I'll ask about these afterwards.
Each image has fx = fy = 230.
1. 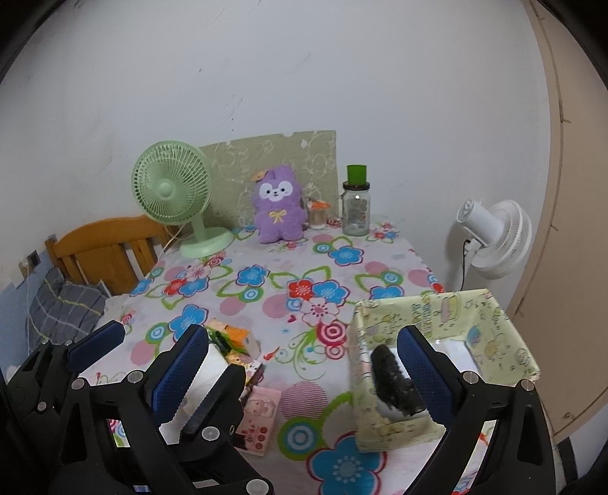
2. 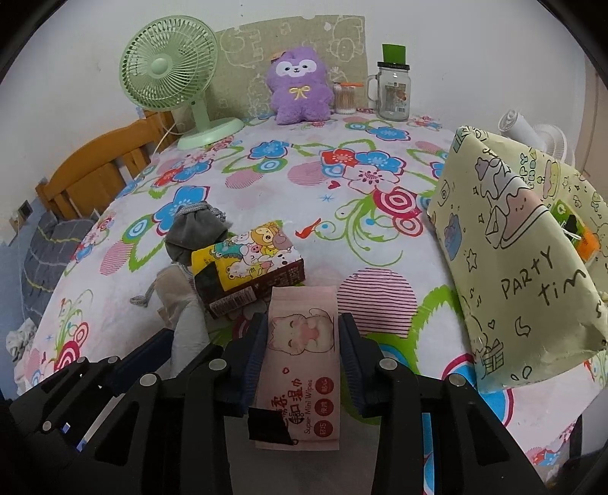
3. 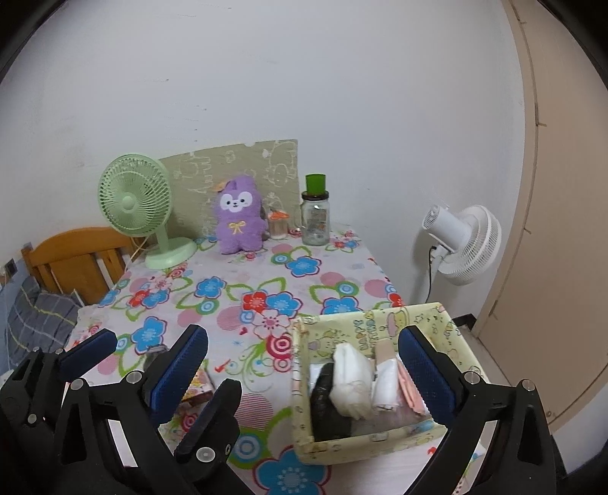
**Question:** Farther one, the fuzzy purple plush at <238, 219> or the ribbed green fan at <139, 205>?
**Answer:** The more distant is the fuzzy purple plush.

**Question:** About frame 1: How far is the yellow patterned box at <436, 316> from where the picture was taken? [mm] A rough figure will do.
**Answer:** Estimated at 264 millimetres.

